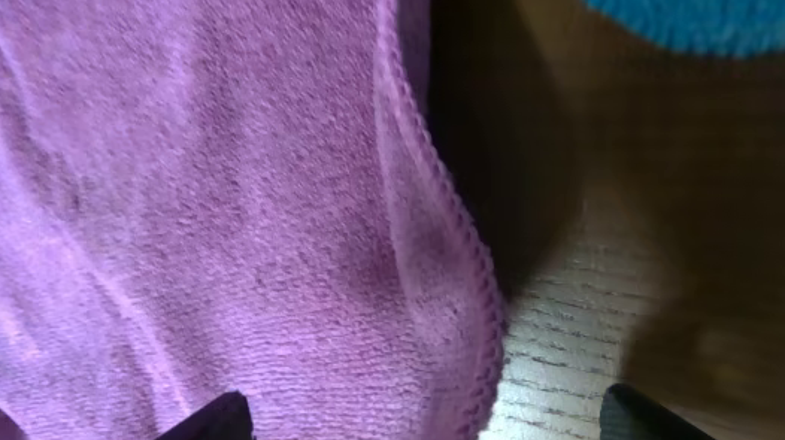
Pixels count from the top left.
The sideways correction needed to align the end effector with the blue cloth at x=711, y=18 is 45mm right.
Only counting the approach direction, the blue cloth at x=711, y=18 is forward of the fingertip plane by 9mm.
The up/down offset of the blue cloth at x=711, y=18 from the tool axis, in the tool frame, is 73mm up.
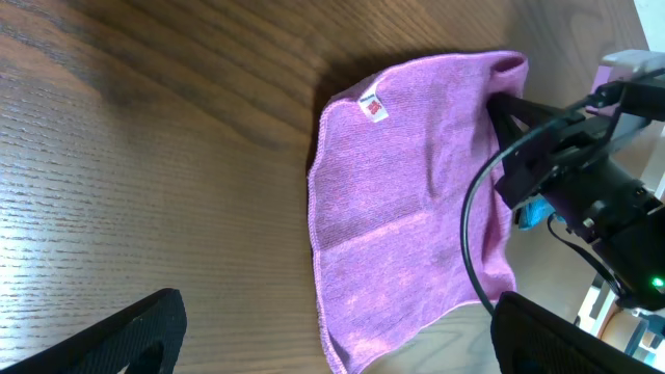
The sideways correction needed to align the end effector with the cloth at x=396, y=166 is 52mm right.
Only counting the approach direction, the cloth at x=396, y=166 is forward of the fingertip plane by 197mm.
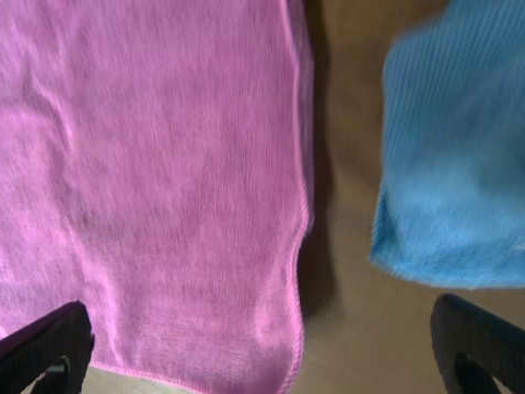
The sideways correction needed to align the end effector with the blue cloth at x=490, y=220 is 84mm right.
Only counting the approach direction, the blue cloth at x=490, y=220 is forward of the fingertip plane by 39mm.
